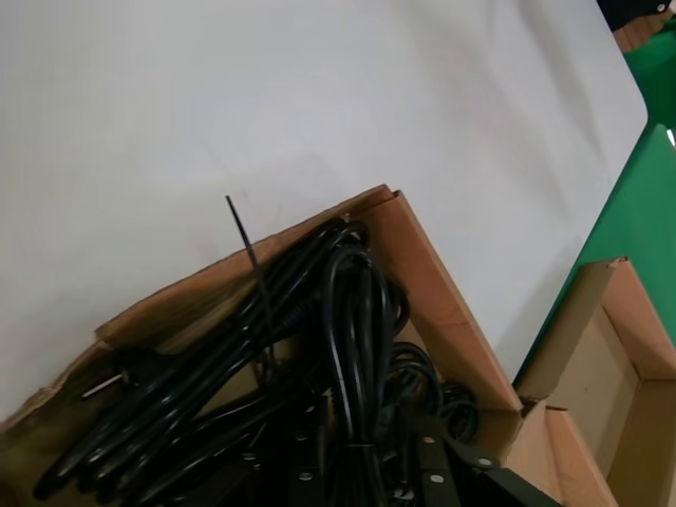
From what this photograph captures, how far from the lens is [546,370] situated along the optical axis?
1.197 feet

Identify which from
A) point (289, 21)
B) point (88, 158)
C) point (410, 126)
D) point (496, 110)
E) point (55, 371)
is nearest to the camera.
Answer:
point (55, 371)

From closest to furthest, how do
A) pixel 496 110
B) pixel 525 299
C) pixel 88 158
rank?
pixel 88 158 → pixel 525 299 → pixel 496 110

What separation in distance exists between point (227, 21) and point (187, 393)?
237 millimetres

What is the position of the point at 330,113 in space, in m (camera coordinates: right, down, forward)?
(-0.008, -0.108, 0.312)

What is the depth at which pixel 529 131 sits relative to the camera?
490 millimetres

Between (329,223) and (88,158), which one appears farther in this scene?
(329,223)

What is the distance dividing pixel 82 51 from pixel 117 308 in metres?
0.138

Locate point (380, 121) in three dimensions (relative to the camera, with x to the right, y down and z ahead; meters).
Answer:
(0.034, -0.111, 0.343)

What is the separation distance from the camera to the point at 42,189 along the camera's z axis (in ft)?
0.638

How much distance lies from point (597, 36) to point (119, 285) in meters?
0.840

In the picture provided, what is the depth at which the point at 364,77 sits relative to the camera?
34.3 cm

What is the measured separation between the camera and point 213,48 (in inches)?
10.41

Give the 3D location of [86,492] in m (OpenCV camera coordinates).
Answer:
(-0.097, 0.090, 0.156)

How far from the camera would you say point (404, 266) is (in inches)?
11.25

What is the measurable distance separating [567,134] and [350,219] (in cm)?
41.9

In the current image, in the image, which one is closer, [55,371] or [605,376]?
[55,371]

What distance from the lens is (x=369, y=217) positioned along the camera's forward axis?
0.281m

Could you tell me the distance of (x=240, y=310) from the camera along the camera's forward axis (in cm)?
21.9

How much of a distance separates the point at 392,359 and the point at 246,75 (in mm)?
216

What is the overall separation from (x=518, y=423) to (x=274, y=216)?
0.716ft

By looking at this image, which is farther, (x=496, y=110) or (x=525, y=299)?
(x=496, y=110)

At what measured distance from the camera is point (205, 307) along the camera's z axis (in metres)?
0.222
